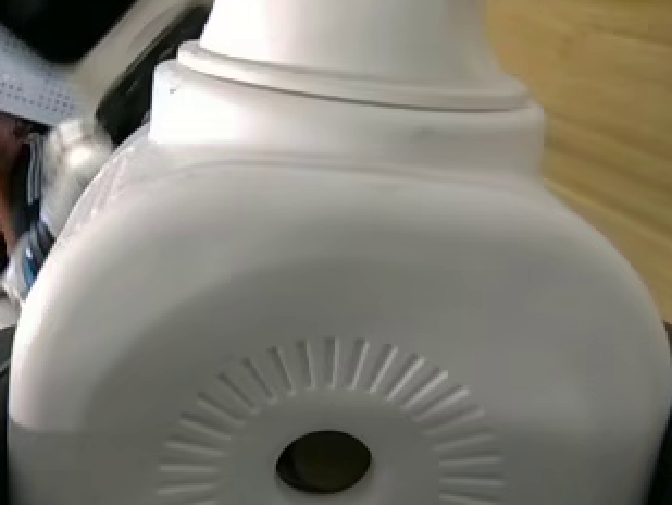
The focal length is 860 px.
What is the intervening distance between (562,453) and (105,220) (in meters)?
0.04

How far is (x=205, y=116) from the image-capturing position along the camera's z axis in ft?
0.24

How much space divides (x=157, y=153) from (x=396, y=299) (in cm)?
2.6

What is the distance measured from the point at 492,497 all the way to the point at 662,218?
0.34 m

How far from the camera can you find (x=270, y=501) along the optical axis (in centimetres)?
7.4

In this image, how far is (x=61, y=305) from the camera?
0.217 ft

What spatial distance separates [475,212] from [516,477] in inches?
0.93

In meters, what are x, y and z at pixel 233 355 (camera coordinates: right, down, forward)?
(-0.008, 0.008, 0.068)

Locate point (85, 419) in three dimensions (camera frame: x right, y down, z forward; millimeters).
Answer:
(-20, 14, 67)

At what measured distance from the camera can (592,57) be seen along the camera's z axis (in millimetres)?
455

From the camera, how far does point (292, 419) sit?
71mm

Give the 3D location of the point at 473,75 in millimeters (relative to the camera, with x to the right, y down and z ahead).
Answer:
(12, -15, 76)

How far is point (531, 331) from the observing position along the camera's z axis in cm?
7.0

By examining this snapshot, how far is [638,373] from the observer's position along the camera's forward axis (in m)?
0.07

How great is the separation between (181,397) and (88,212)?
0.81 inches

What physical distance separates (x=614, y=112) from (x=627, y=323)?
1.261 feet

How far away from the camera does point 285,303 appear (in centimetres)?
6.7

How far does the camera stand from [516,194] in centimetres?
7.1
